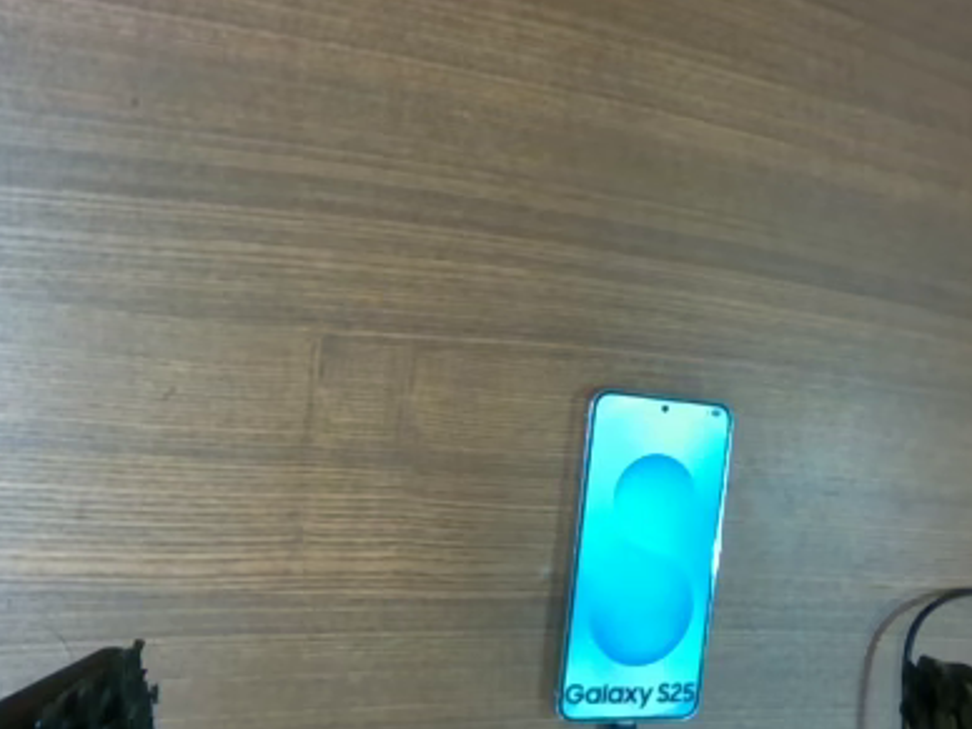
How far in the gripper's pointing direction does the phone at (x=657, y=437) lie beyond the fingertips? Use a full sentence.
Along the gripper's pointing direction, the phone lies ahead of the fingertips by 251 mm.
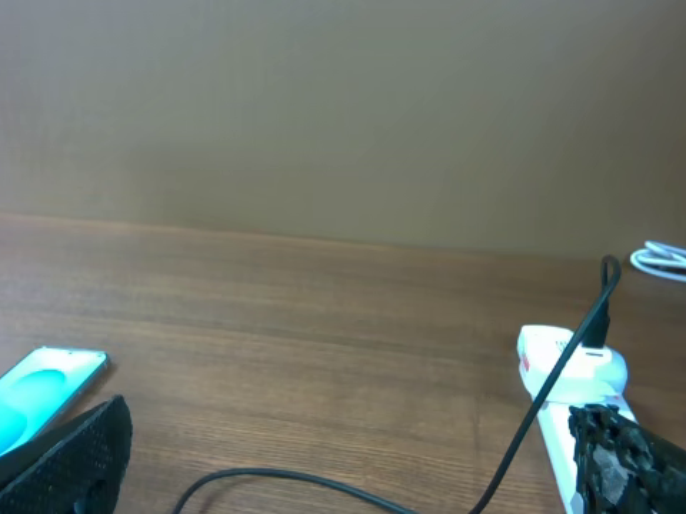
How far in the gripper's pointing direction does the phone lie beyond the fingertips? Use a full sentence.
Along the gripper's pointing direction, the phone lies ahead of the fingertips by 186 mm.
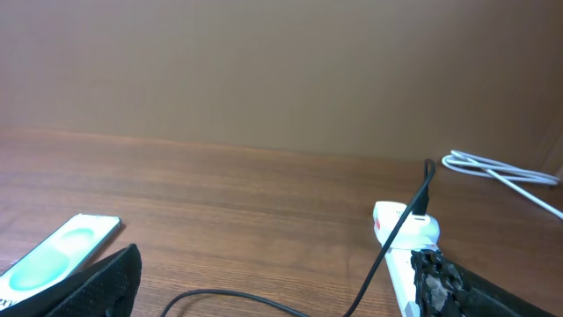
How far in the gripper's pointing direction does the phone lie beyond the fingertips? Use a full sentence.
Along the gripper's pointing direction, the phone lies ahead of the fingertips by 183 mm.
